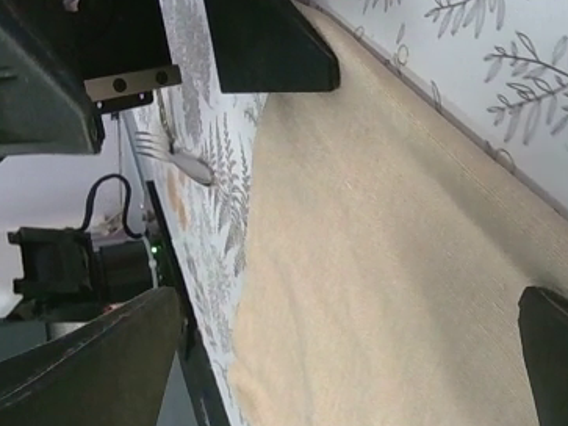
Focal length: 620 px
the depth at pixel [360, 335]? 9.2 inches.
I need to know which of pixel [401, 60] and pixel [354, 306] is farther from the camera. Pixel [354, 306].
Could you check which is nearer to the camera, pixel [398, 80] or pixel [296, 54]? Pixel [398, 80].
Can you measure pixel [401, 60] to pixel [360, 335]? 4.1 inches.
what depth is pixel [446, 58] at 6.7 inches.
